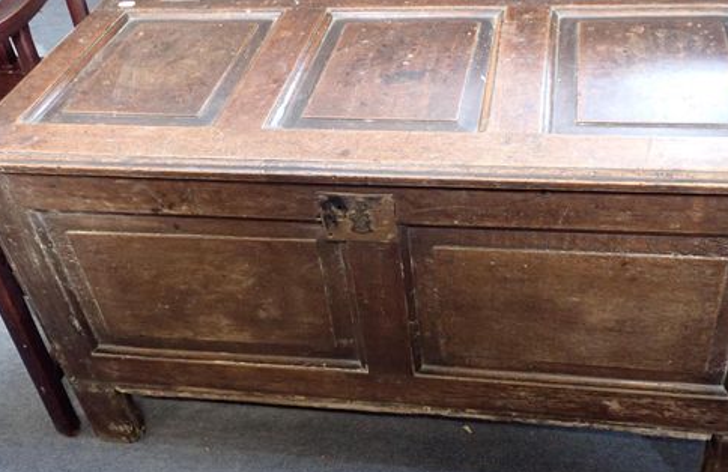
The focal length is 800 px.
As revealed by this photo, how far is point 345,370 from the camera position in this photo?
145cm

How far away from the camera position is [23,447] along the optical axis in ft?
5.71

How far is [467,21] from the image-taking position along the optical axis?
151 cm

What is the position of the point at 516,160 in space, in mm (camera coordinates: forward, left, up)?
(1134, -218, 108)

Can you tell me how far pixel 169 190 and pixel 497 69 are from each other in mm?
573

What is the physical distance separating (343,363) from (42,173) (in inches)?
23.5

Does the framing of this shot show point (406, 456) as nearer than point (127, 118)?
No

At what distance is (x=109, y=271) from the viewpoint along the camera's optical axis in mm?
1422

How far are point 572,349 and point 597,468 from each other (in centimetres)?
36

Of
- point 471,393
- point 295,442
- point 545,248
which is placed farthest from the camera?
point 295,442

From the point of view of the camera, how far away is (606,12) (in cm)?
147

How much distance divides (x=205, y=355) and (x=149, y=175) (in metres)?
0.42

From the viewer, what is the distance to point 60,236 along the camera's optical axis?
55.0 inches

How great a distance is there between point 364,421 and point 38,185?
0.80 m

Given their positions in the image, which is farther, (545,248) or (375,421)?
(375,421)

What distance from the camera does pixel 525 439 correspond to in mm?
1613

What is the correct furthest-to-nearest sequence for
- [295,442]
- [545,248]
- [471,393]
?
[295,442]
[471,393]
[545,248]

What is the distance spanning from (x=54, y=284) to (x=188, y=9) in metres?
0.62

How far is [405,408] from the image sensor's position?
4.86 ft

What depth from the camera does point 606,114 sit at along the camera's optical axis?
1210 millimetres

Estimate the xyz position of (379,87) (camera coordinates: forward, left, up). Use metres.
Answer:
(1.35, -0.03, 0.25)

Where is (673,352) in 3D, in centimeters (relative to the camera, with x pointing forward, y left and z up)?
(126, -50, -19)
